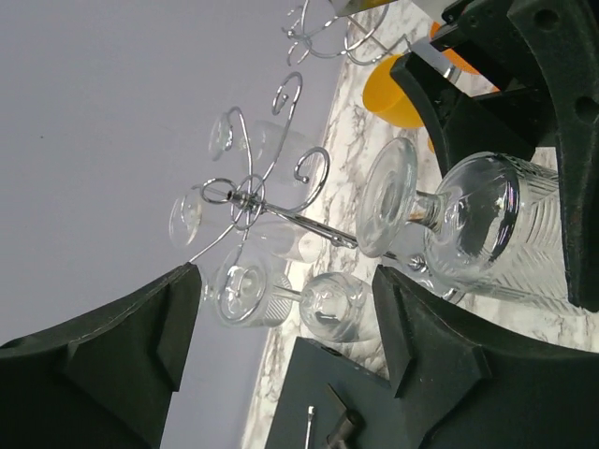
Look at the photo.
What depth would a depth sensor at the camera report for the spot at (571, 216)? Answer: The camera sees the spot at (571, 216) at a depth of 14.0 centimetres.
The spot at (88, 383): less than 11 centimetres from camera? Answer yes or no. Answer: Yes
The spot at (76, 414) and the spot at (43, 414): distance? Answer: The vector from the spot at (76, 414) to the spot at (43, 414) has a length of 0.9 centimetres.
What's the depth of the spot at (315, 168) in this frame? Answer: The camera depth at the spot at (315, 168) is 27.9 centimetres.
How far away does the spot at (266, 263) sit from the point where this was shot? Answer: The spot at (266, 263) appears at a camera distance of 28.6 centimetres.
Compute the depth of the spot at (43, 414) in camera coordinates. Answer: The camera depth at the spot at (43, 414) is 6.3 centimetres.
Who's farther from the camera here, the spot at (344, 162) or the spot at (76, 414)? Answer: Of the spot at (344, 162) and the spot at (76, 414), the one with the larger depth is the spot at (344, 162).
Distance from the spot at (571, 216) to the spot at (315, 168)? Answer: The vector from the spot at (315, 168) to the spot at (571, 216) has a length of 17.3 centimetres.
